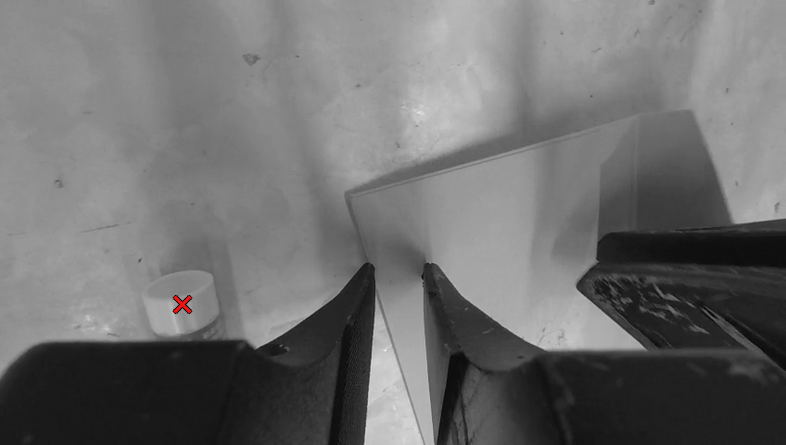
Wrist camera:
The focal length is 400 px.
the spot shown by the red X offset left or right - left by 6.3 centimeters
